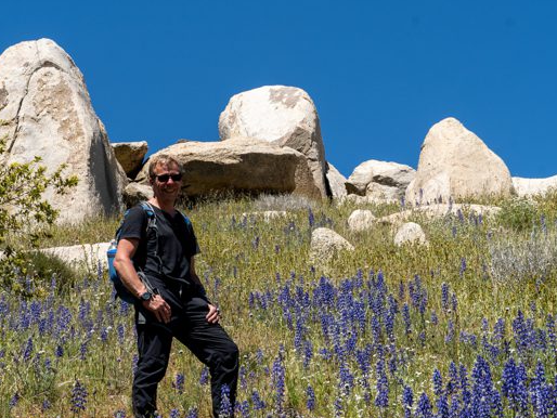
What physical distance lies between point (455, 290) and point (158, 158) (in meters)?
4.63

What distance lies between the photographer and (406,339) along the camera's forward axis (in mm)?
7644

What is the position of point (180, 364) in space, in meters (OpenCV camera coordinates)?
(-0.89, 1.41, 7.29)

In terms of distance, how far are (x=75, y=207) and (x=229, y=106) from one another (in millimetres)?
9616

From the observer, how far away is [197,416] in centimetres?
623

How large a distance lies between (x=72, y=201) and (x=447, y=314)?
1103 cm

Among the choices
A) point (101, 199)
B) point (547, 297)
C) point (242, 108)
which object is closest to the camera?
point (547, 297)

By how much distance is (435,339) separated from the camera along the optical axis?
7.43 meters

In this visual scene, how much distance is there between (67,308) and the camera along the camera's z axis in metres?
9.53

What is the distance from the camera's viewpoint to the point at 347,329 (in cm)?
744

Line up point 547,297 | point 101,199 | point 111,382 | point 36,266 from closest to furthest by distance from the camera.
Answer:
point 111,382
point 547,297
point 36,266
point 101,199

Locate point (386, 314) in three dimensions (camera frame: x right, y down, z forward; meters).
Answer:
(1.06, 1.04, 7.90)

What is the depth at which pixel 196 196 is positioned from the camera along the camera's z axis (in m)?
20.9

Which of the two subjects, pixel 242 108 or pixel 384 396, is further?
pixel 242 108

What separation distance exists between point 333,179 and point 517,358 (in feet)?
76.5

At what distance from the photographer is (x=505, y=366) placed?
5.35 m

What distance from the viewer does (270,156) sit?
21.1 m

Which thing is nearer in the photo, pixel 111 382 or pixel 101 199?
pixel 111 382

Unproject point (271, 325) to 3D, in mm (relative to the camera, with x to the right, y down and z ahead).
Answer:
(-75, 1246, 8605)

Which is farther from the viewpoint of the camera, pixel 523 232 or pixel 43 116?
pixel 43 116

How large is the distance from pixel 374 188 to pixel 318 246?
18237 millimetres

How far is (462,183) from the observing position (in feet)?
68.6

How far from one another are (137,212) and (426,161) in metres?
17.2
